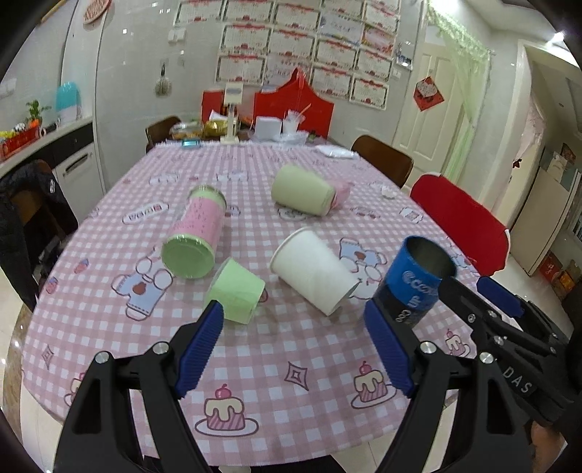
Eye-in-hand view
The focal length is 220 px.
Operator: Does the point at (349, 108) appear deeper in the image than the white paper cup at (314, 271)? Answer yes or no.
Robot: Yes
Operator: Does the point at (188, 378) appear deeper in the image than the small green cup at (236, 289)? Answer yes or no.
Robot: No
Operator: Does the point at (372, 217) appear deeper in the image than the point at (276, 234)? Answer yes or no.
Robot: Yes
